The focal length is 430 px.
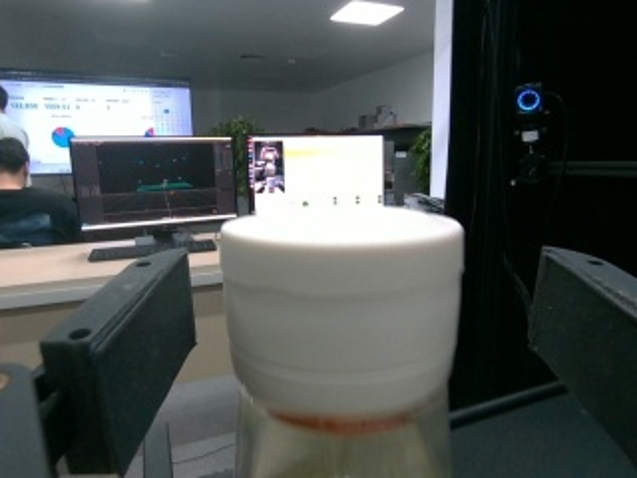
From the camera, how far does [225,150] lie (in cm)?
180.1

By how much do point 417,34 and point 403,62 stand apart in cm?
54.3

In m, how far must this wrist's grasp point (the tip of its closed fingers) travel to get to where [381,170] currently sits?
1.863

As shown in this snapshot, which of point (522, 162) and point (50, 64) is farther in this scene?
point (50, 64)

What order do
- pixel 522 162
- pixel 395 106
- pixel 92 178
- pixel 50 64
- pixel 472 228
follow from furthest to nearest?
pixel 395 106 > pixel 50 64 > pixel 92 178 > pixel 472 228 > pixel 522 162

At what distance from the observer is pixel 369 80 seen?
4.846 m

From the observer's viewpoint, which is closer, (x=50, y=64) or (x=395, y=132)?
(x=50, y=64)

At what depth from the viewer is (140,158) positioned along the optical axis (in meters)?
1.635

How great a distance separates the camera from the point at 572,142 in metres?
1.065

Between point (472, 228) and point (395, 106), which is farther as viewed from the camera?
point (395, 106)

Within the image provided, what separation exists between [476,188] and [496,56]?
13.93 inches

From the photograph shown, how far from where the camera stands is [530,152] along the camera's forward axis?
112.1 centimetres

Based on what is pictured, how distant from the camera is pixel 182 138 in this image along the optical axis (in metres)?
1.705

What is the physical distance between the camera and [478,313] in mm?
1329

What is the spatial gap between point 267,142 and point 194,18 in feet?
7.282

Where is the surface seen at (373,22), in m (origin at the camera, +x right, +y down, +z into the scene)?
(0.467, -1.838, 3.661)

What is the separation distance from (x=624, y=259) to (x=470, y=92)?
579 millimetres

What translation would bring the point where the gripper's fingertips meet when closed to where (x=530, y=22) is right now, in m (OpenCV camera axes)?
(0.541, -0.571, 0.997)

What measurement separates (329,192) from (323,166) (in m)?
0.115

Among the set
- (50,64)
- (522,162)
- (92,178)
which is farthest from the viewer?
(50,64)

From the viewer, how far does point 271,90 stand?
5.040 metres

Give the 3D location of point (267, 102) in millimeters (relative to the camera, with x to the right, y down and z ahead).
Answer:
(-582, -1570, 4996)

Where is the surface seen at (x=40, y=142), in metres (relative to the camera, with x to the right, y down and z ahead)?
(-1.835, -0.639, 2.881)

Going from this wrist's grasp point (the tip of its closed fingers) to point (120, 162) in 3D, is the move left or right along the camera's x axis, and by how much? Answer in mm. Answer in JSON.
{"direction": "left", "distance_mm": 738}

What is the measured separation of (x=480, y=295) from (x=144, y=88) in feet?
9.389

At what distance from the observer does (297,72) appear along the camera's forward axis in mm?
4614

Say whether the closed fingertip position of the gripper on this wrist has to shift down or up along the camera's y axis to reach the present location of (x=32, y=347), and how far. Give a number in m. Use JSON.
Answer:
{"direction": "down", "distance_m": 0.289}
